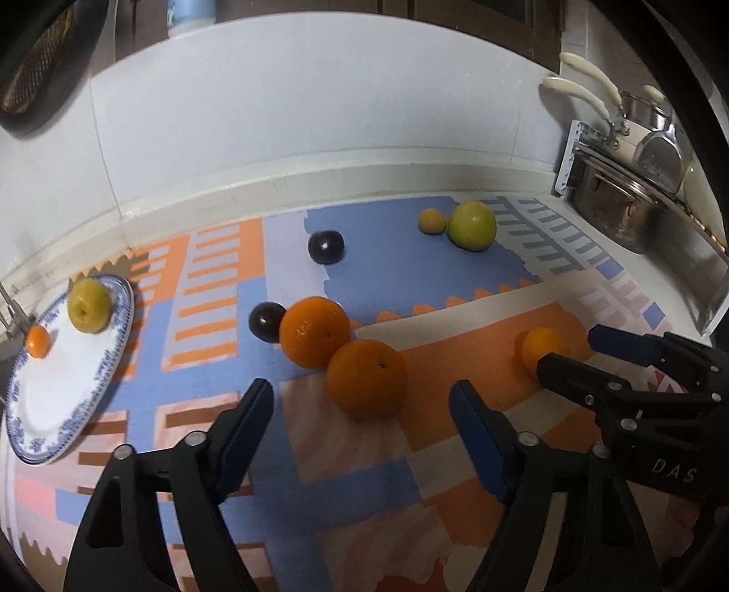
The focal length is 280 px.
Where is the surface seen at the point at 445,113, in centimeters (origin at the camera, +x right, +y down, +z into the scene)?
(11.4, -26.5, 29.9)

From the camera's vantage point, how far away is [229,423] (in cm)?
7.7

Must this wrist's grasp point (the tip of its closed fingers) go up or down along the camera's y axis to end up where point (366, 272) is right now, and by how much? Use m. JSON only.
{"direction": "up", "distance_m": 0.065}

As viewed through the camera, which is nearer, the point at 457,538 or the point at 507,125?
the point at 457,538

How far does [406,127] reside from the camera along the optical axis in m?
0.30

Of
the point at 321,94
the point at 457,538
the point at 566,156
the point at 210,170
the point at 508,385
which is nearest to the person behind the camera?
the point at 457,538

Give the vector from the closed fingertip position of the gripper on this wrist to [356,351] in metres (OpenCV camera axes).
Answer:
(-0.002, -0.015, 0.002)

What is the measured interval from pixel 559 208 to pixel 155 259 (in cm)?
59.8

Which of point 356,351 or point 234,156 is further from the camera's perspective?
point 234,156

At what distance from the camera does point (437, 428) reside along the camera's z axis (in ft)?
0.45

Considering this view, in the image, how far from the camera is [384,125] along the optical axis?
0.970 ft

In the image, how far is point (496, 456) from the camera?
6.6 cm

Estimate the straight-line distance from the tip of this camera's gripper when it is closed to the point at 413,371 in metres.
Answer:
0.04

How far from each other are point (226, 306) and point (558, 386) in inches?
8.81

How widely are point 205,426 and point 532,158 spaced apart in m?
0.58

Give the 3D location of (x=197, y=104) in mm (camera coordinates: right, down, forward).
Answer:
(-178, -224, 204)

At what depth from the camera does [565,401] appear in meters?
0.14

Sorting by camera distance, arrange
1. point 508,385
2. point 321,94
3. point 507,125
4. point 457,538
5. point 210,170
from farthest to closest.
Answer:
point 507,125 > point 210,170 > point 321,94 > point 508,385 > point 457,538

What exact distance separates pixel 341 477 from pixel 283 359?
0.261 feet

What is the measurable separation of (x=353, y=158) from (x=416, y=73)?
0.475ft

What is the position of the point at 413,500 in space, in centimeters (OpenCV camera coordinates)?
(2.5, 9.1, 10.9)

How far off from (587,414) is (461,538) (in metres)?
0.12

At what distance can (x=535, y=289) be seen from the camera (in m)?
0.22

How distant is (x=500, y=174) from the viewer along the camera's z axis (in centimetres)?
37.2

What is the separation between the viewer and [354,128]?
0.29 metres

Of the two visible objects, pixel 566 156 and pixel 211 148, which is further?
pixel 566 156

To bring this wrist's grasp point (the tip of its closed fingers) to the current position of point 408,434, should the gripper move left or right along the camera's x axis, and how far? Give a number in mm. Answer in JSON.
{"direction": "right", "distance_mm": 24}
